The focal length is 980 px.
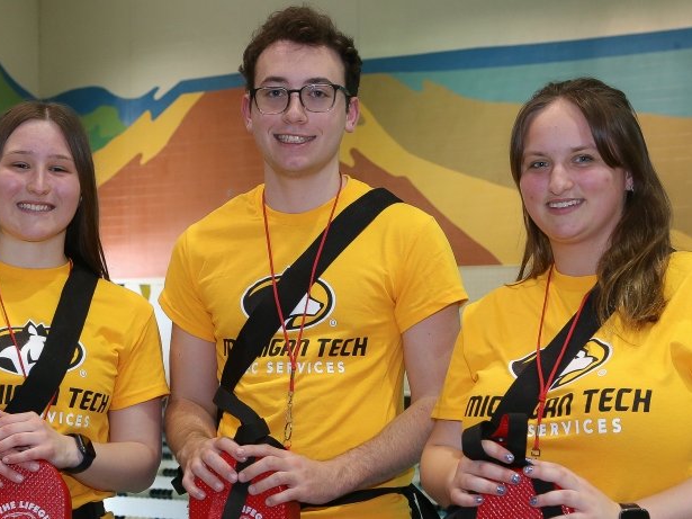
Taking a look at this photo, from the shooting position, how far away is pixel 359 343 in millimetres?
2124

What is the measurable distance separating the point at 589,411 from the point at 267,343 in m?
0.76

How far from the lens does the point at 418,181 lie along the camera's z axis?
10360 mm

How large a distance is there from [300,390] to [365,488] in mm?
243

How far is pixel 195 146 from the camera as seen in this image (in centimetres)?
1145

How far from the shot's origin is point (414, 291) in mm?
2142

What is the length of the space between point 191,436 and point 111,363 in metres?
0.23

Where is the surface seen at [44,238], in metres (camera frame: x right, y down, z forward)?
(-0.64, -0.05, 2.08)

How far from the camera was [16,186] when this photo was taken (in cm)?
202

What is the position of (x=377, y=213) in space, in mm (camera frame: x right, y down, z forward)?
(71, -105, 2236)

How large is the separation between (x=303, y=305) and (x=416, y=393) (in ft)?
1.03

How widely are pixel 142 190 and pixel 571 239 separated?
10311 mm

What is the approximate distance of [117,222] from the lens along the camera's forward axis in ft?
38.7

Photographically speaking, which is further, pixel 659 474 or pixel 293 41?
pixel 293 41

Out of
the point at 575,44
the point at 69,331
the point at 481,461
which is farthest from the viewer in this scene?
the point at 575,44

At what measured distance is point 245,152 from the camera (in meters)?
11.1

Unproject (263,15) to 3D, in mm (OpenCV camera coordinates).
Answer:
(-923, -2743, 11024)

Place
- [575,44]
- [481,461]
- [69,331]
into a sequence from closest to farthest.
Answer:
[481,461]
[69,331]
[575,44]

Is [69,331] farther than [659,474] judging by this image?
Yes

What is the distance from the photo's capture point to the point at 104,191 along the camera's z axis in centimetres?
1199

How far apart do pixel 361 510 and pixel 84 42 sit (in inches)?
439

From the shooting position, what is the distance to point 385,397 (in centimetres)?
213

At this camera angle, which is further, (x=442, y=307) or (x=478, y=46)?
(x=478, y=46)
